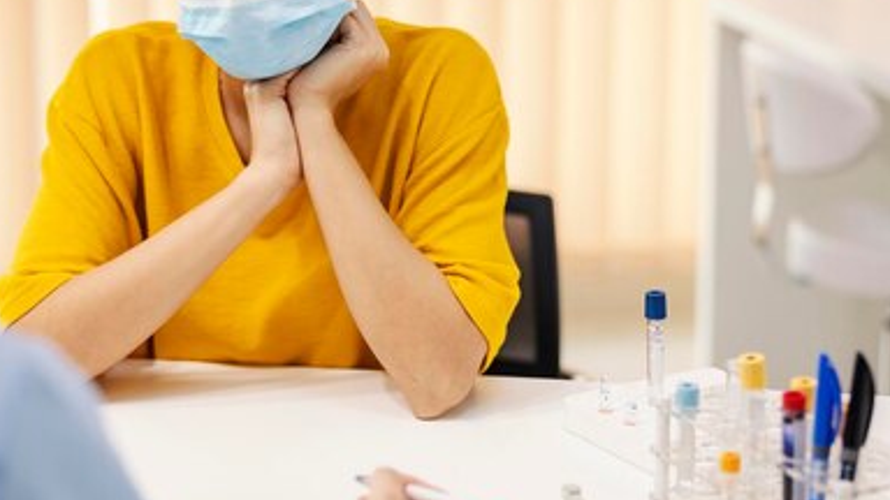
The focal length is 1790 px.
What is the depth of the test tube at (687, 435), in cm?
134.3
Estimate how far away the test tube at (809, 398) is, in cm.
122.9
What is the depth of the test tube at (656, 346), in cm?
147.0
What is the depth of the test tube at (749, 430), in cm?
131.2
